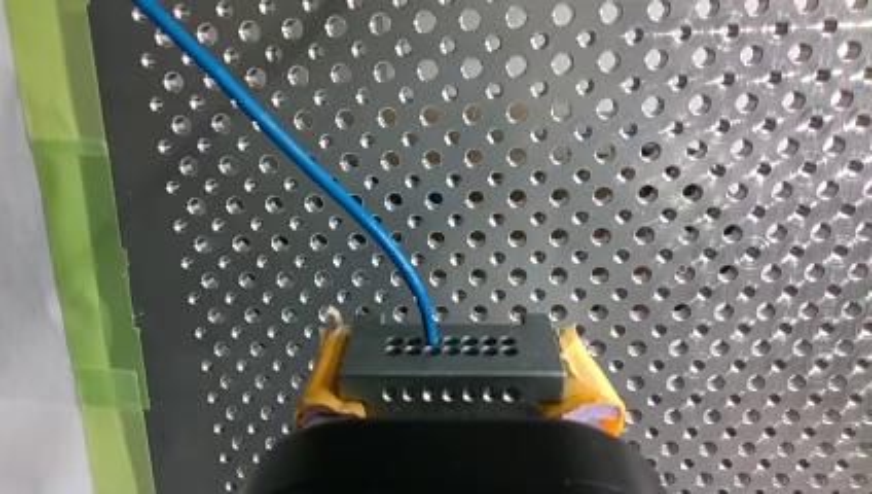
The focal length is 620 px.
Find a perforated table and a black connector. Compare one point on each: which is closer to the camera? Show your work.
Perforated table: at (669, 155), depth ≈ 28.5 cm
Black connector: at (453, 357), depth ≈ 11.7 cm
Depths: 11.7 < 28.5
Closer to the camera: black connector
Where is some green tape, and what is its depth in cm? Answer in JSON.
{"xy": [60, 155], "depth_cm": 30.9}
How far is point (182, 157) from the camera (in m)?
0.304
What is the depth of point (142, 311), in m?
0.335
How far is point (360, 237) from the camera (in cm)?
31.2
